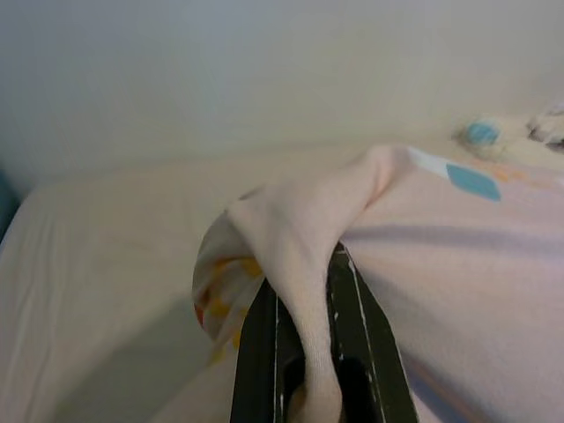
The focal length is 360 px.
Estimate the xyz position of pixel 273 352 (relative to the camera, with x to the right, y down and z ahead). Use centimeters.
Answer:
(-0.2, 2.6, 6.7)

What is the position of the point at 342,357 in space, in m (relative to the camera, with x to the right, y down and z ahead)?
(0.010, 0.027, 0.064)

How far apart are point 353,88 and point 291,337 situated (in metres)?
0.869

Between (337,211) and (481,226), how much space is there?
5.7 cm

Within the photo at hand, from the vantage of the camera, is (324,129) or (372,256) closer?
(372,256)

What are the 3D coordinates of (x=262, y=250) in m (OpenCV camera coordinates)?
(-0.006, 0.010, 0.088)

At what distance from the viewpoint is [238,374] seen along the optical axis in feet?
0.211

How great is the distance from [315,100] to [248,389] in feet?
2.785

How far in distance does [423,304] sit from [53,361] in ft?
1.824

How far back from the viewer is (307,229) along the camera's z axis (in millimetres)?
89

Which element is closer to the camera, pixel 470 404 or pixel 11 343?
pixel 470 404

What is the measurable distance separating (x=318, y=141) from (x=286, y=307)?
878 millimetres

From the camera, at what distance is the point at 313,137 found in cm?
91.4

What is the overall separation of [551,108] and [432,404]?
132.4cm

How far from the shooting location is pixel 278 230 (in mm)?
92

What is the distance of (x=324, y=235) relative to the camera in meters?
0.089

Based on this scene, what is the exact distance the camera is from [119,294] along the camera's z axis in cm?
56.6

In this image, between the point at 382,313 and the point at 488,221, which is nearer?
the point at 382,313

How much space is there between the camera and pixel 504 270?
11.1cm

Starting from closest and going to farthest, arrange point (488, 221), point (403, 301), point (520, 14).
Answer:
point (403, 301)
point (488, 221)
point (520, 14)

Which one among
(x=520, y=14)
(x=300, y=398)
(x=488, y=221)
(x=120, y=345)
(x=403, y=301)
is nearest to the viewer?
(x=300, y=398)

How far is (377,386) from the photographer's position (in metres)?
0.061

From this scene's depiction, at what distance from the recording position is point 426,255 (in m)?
0.110
